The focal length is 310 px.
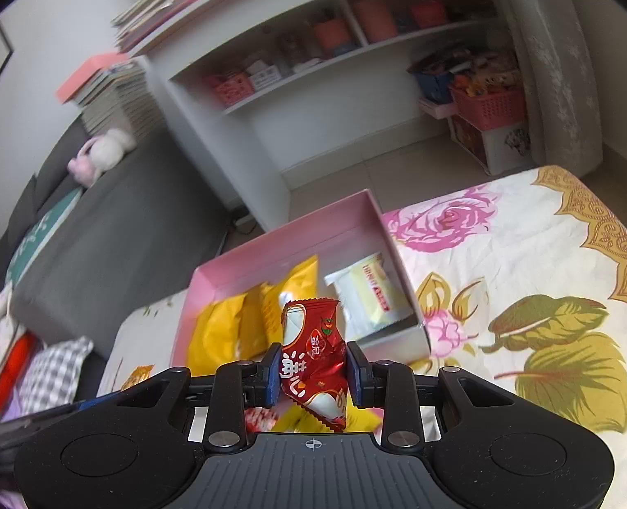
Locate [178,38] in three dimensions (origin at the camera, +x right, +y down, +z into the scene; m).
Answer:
(-0.306, -0.503, 0.524)

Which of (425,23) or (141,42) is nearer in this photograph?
(141,42)

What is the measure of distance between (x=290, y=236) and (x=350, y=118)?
0.861m

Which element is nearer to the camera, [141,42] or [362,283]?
[362,283]

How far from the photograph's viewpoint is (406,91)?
983mm

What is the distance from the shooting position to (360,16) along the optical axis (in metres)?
0.681

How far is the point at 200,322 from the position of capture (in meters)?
0.304

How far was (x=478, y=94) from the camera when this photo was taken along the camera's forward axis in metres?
0.631

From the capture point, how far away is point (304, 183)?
1.230 metres

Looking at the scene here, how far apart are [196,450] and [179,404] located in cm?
2.2

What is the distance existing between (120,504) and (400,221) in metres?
0.351

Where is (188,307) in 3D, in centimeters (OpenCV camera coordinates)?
(-15.3, 6.3, 34.7)

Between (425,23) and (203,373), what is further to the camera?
(425,23)

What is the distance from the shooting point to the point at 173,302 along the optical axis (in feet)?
1.459

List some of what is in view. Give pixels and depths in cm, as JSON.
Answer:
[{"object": "red candy packet", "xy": [314, 353], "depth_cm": 11.8}, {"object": "low desk", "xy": [498, 254], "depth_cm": 25.1}]

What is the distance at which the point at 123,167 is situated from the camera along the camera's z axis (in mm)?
708

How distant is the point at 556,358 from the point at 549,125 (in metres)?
0.644

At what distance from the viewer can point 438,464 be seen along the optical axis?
0.146 feet
